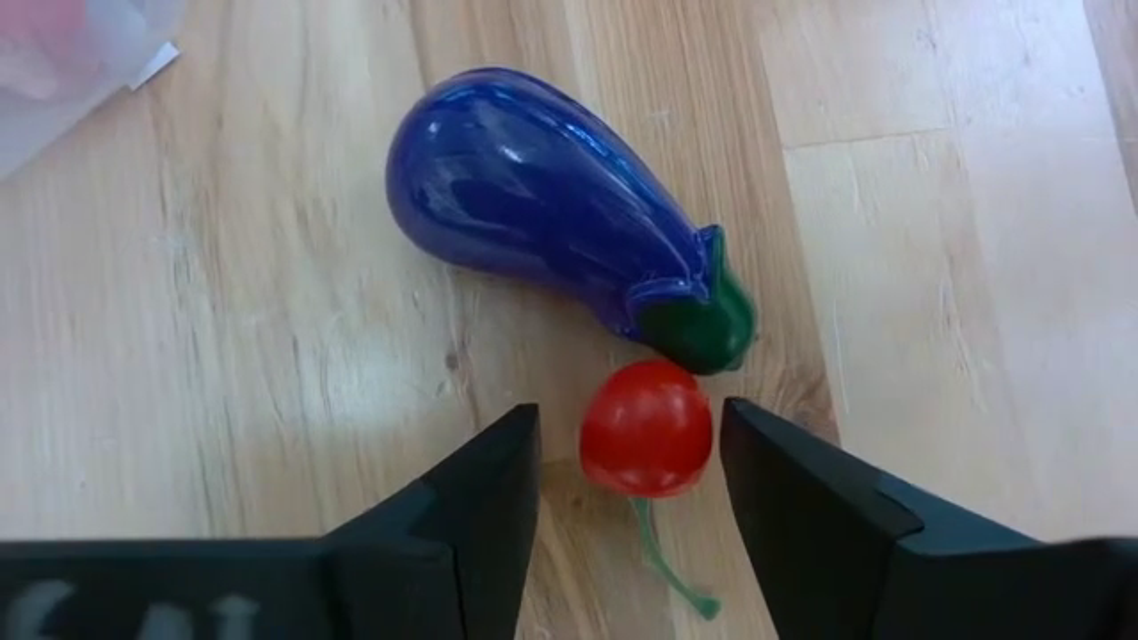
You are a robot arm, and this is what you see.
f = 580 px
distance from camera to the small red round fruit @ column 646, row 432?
~9.9 centimetres

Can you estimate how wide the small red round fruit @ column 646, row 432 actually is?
~2.3 centimetres

